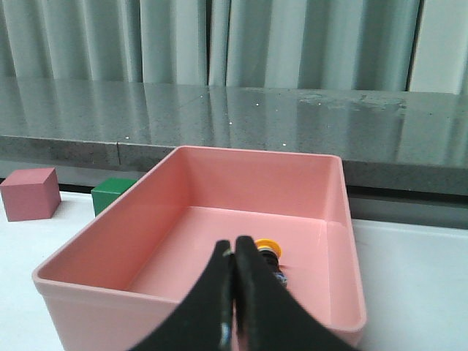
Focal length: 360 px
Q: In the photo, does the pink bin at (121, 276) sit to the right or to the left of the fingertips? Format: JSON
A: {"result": "left"}
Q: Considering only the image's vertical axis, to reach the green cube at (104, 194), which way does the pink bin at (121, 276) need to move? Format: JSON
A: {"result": "up"}
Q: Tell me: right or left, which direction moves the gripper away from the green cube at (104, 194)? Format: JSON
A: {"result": "right"}
